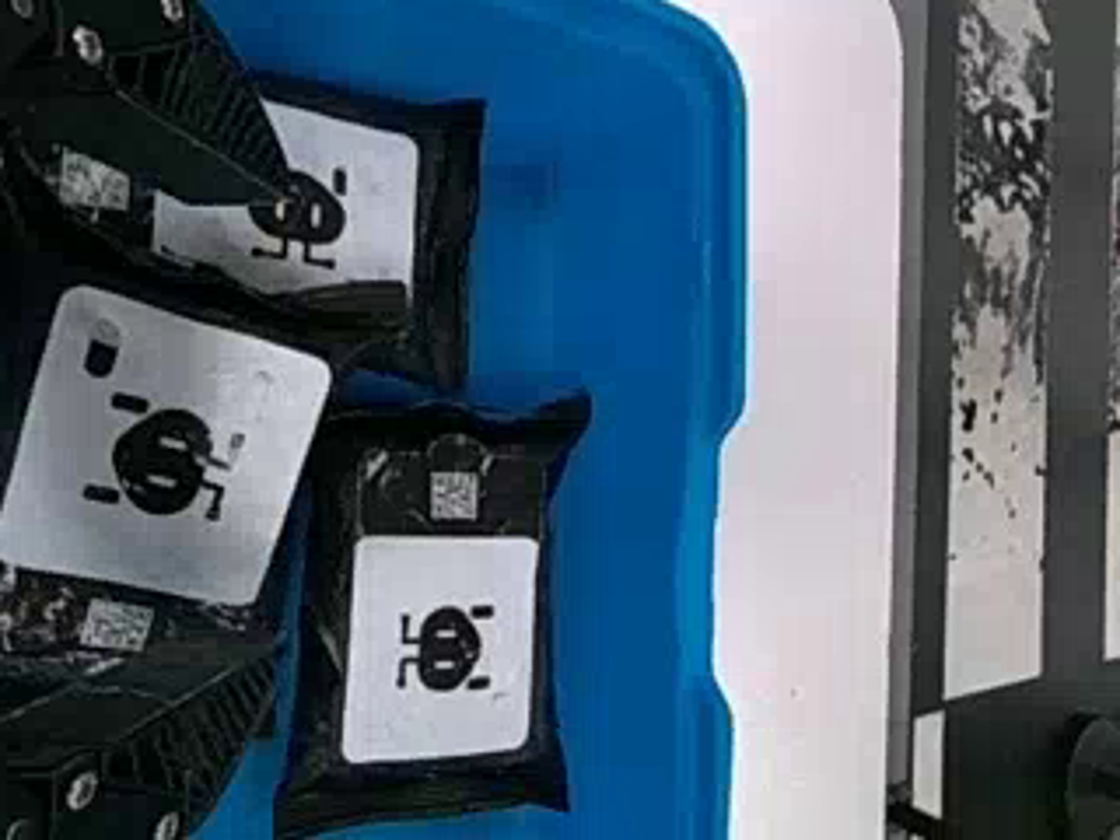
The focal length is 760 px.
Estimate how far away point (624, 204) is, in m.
0.247
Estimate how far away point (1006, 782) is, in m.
1.782
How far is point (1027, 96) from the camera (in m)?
1.841
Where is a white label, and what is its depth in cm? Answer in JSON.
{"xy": [173, 414], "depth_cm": 18.3}
